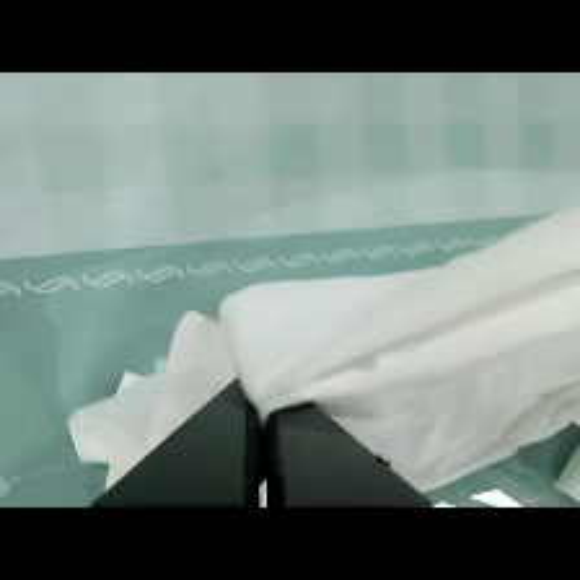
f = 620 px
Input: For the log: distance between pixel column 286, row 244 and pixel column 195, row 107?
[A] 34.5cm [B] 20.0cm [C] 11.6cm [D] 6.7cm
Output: [C]
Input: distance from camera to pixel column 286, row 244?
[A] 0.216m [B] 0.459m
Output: [B]
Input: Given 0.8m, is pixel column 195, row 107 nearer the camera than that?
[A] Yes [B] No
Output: [A]
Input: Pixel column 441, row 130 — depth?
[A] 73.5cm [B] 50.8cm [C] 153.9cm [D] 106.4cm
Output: [B]
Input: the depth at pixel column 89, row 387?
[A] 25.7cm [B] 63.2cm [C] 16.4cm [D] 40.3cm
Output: [D]
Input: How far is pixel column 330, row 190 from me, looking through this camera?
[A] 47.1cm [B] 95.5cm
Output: [A]
